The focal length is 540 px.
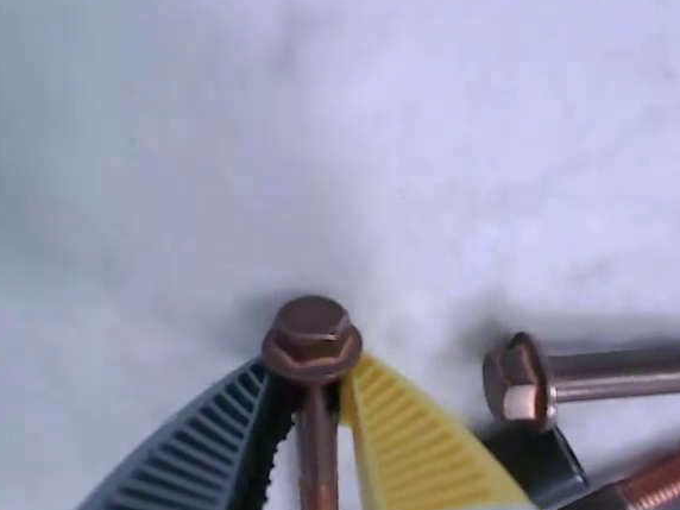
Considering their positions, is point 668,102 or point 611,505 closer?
point 668,102

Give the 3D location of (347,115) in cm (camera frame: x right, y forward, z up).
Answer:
(0.2, 10.5, 2.7)

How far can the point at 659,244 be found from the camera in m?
0.116

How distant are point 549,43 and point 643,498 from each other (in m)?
0.113

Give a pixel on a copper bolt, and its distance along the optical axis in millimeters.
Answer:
(313, 337), 107 millimeters

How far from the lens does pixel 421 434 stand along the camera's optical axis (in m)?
0.097

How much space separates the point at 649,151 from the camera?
0.107 meters

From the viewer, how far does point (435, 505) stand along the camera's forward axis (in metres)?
0.083

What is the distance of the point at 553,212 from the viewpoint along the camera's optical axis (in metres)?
0.114

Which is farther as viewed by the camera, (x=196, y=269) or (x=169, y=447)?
(x=196, y=269)

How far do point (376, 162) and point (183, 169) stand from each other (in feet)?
0.131

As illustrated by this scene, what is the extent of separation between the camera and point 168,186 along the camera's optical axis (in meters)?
0.113

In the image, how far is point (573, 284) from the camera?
4.77 inches

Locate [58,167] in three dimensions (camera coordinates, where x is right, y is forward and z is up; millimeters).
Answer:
(-59, 111, 18)

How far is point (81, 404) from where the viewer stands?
0.140 meters

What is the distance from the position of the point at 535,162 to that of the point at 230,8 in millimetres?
66

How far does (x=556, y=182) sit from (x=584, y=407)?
0.200ft
